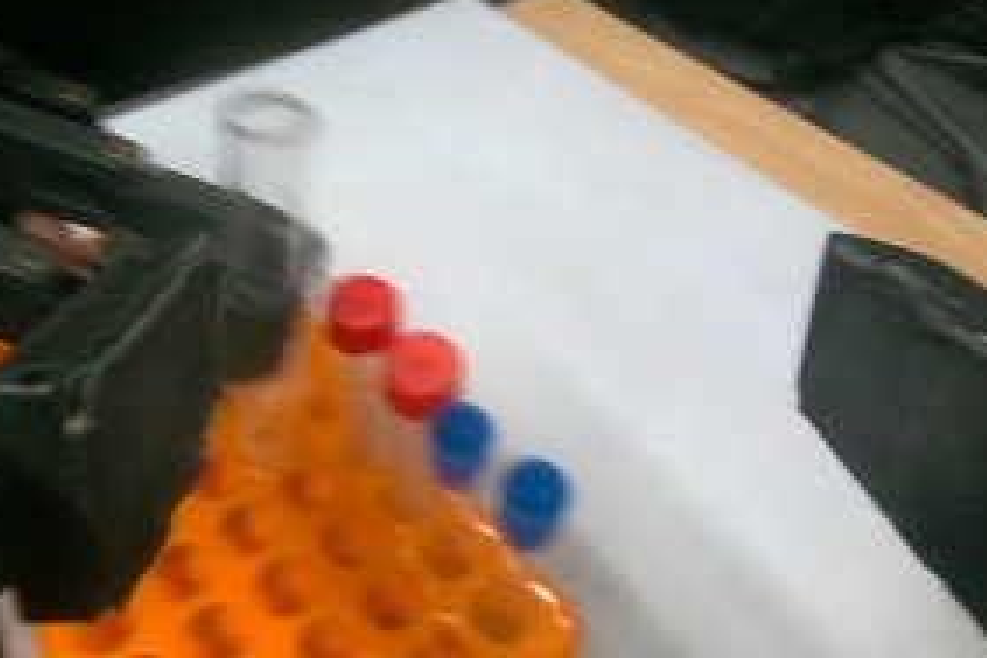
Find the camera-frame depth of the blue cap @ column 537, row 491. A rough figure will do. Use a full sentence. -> Measured from the camera, the blue cap @ column 537, row 491 is 170 mm away.
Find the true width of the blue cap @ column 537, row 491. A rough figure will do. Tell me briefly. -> The blue cap @ column 537, row 491 measures 14 mm across.
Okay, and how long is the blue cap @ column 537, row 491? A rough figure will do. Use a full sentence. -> In the real world, the longest dimension of the blue cap @ column 537, row 491 is about 20 mm.
